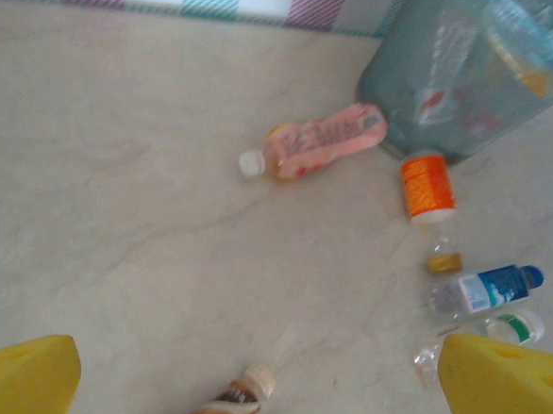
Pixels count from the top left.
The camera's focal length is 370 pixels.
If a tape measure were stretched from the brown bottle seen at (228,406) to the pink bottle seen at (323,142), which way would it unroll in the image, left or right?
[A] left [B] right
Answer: [B]
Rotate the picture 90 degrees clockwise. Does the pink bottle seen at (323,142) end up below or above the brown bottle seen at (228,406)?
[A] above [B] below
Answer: [B]
